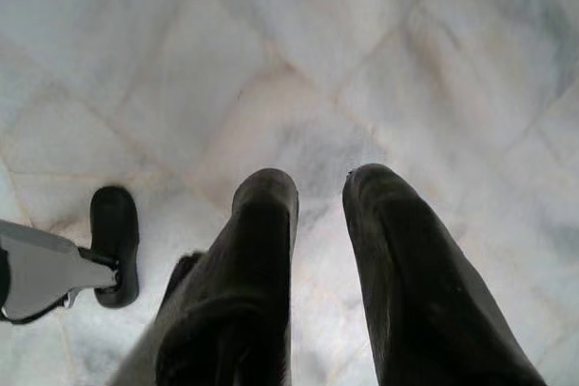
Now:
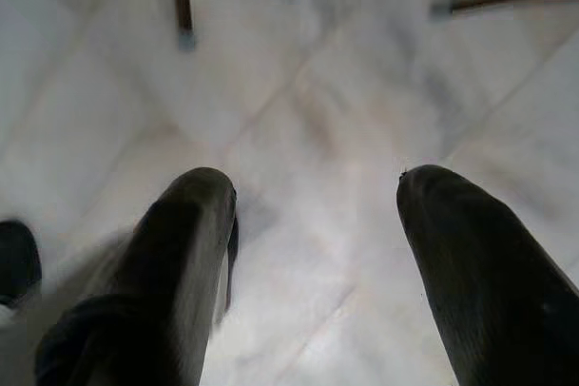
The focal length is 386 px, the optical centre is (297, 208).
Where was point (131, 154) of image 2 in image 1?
[248, 93]
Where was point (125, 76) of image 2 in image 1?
[244, 15]
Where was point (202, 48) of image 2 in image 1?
out of view
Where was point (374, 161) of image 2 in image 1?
[486, 99]
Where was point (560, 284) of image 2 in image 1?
on the gripper
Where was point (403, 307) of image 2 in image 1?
[514, 251]
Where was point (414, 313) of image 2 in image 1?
[524, 257]
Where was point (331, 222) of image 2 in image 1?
[442, 162]
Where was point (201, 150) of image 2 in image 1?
[315, 88]
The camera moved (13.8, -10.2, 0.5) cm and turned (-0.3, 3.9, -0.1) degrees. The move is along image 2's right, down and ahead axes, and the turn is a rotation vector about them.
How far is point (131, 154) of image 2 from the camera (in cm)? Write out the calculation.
In image 1: (248, 93)
Lens distortion: small
With the camera's turn undone = (248, 93) rotated by (0.3, -3.9, 0.1) degrees = (221, 89)
Parallax in x = 221 - 131 = 90 px
Pixels from centre = 221 - 297 = -76 px
Depth = (focal length · move right - pixels from centre · move ahead) / parallax = (386 · 13.8 - (-76) · 0.5) / 90 = (5326.8 - (-38)) / 90 = 5364.8 / 90 = 59.6 cm
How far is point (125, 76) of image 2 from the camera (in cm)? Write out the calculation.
In image 1: (244, 15)
Lens distortion: small
With the camera's turn undone = (244, 15) rotated by (0.3, -3.9, 0.1) degrees = (217, 10)
Parallax in x = 217 - 125 = 92 px
Pixels from centre = 217 - 297 = -80 px
Depth = (focal length · move right - pixels from centre · move ahead) / parallax = (386 · 13.8 - (-80) · 0.5) / 92 = (5326.8 - (-40)) / 92 = 5366.8 / 92 = 58.3 cm
